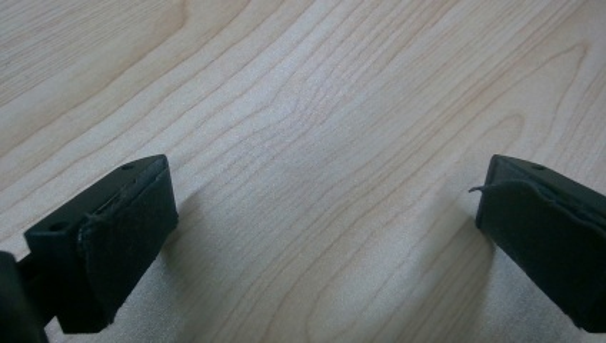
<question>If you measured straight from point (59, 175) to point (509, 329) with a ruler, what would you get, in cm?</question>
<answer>14.6</answer>
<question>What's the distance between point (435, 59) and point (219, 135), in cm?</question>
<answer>8.8</answer>
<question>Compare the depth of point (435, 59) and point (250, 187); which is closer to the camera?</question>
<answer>point (250, 187)</answer>
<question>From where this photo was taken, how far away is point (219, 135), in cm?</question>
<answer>10.8</answer>
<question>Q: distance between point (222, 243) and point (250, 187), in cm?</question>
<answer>1.9</answer>
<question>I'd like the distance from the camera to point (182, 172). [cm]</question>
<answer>10.3</answer>
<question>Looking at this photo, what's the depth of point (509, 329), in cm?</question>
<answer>8.6</answer>
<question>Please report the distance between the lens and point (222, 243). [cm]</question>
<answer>9.4</answer>
